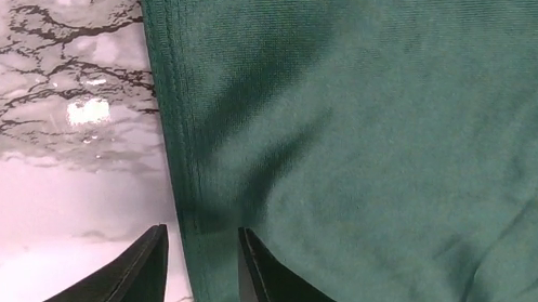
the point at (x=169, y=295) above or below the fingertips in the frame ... below
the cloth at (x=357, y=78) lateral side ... right
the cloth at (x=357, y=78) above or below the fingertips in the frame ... above
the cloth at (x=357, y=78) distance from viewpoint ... 0.134 meters
